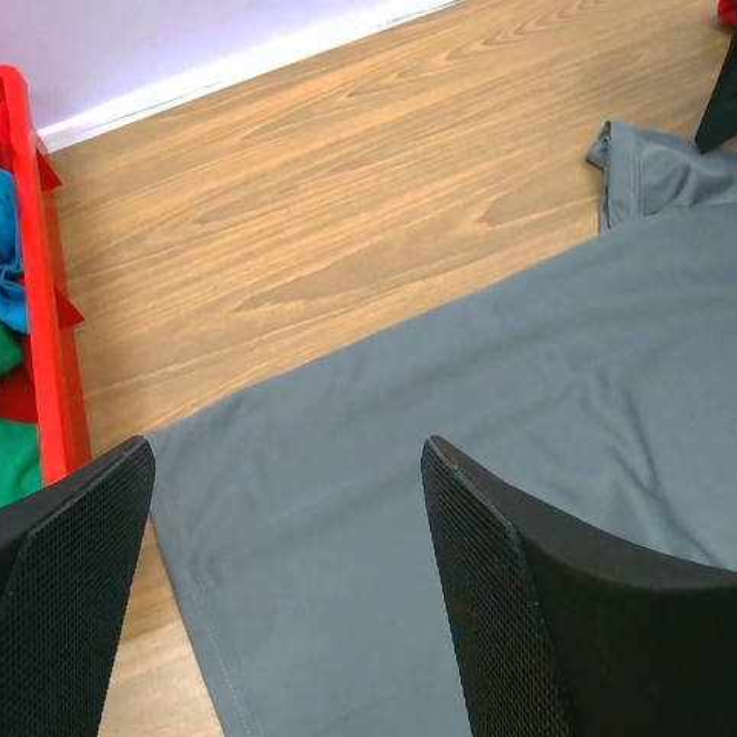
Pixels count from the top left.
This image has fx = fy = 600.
how much to nudge the hand left or right for the grey cloth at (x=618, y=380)
A rough figure will do.
Answer: 20 centimetres to the right
Estimate how much forward motion is left before the fingertips draw level with the grey cloth. A rough figure will do.
Answer: around 15 centimetres
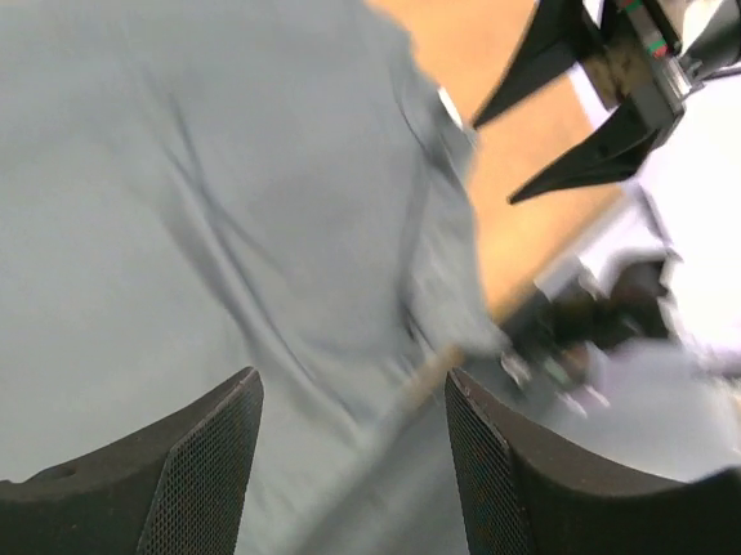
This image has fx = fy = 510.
how much to nudge the hand left or right for the grey cloth at (x=209, y=187)
A rough figure will do.
Answer: 12 centimetres to the left
Estimate how much forward motion is left before the fingertips draw level with the grey cloth at (x=209, y=187). A rough figure will do.
Answer: around 24 centimetres
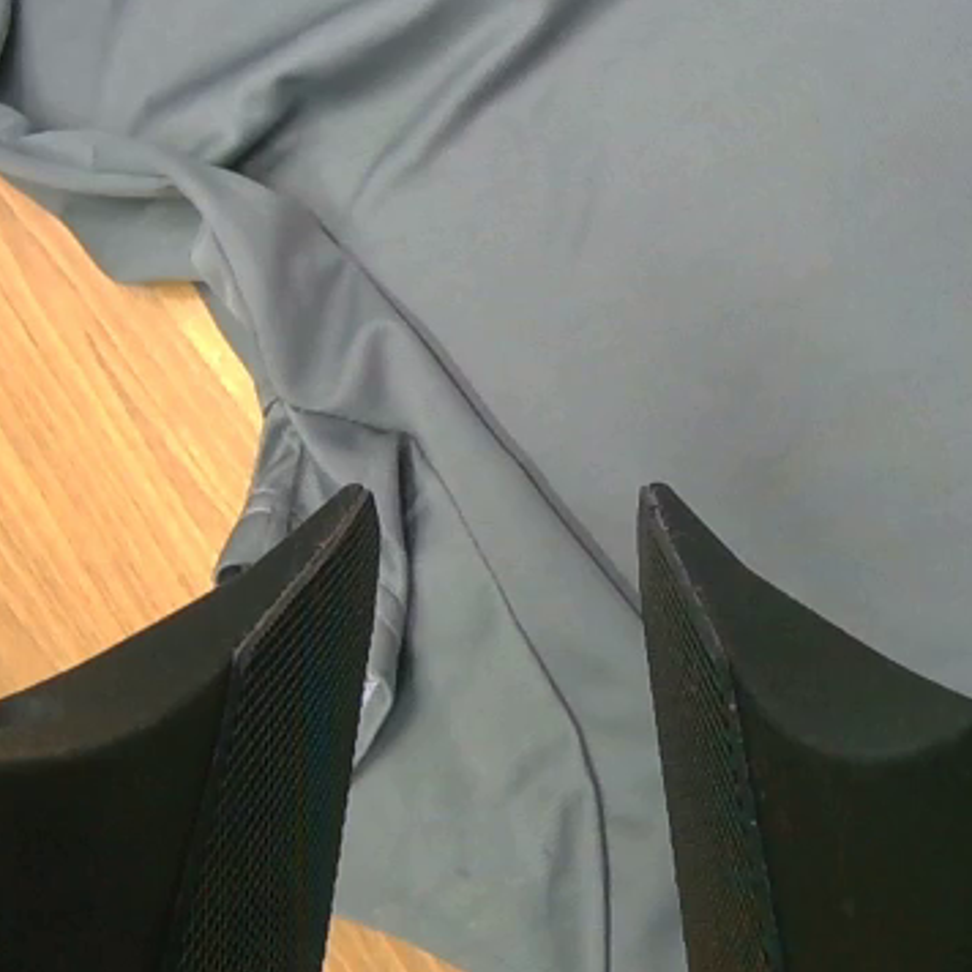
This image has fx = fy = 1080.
how much to nudge the hand left or right for the grey cloth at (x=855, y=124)
A rough figure will do.
Answer: 9 centimetres to the right
Estimate how much forward motion is left before the fingertips draw level with the grey cloth. A rough figure will do.
Answer: around 14 centimetres
